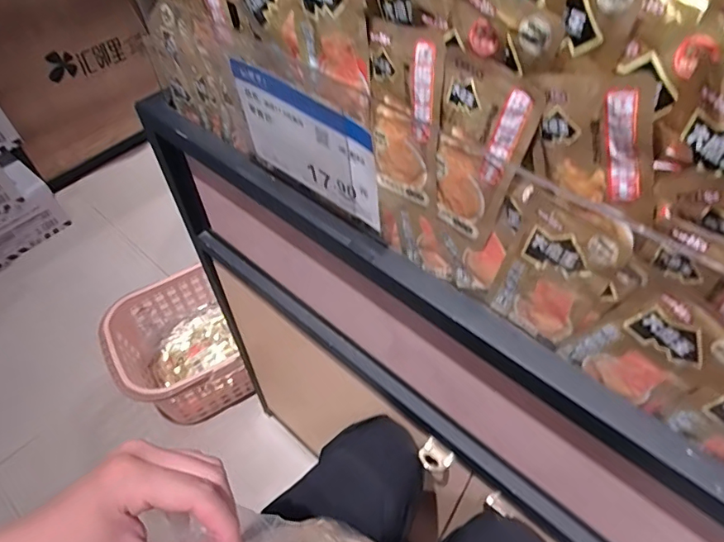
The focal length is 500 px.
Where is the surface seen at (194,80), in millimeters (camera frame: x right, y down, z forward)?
(-169, -192, 503)

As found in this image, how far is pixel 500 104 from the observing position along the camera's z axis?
0.27 metres

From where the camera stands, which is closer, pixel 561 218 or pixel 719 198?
pixel 719 198

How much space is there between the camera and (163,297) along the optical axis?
1.21 metres

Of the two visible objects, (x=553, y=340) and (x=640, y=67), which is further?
(x=553, y=340)

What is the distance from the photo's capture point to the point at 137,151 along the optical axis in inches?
77.53

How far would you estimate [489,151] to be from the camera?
0.959ft

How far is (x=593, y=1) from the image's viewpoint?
9.37 inches

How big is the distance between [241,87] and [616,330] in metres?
0.33

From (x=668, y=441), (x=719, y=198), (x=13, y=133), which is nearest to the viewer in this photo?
(x=719, y=198)

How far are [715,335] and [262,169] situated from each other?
0.39 m

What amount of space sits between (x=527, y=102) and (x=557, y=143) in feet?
0.09

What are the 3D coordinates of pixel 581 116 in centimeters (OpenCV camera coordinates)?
(10.6, -7.5, 24.2)

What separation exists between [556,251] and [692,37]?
0.12 m

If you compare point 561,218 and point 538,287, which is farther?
point 538,287

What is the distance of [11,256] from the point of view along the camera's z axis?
4.865 ft

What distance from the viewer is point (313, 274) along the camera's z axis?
0.56 metres

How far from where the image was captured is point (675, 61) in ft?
0.77

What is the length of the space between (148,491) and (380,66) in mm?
286

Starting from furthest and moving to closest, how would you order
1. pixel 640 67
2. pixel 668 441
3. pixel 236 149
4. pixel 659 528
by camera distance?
pixel 236 149
pixel 659 528
pixel 668 441
pixel 640 67

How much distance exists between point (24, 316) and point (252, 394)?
72.6cm

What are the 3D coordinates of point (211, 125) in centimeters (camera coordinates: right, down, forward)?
(-16.3, -15.7, 54.1)

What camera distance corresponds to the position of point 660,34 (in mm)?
237
